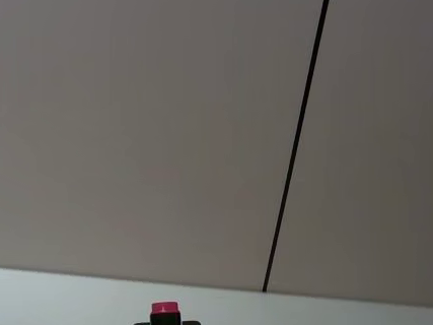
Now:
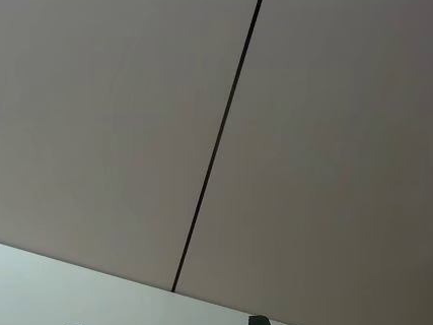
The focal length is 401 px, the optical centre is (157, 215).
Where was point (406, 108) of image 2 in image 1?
out of view
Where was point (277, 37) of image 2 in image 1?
out of view
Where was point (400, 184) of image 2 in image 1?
out of view
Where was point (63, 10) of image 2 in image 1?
out of view
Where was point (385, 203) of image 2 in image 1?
out of view
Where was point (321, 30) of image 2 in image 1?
out of view
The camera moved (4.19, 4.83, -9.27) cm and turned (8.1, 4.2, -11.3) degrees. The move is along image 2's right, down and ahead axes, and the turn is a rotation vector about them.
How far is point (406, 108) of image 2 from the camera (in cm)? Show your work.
Same point in image 1: out of view, so can't triangulate
Depth by eye ≈ 37.9 cm
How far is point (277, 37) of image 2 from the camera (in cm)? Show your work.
Same point in image 1: out of view, so can't triangulate
Depth by eye ≈ 37.3 cm
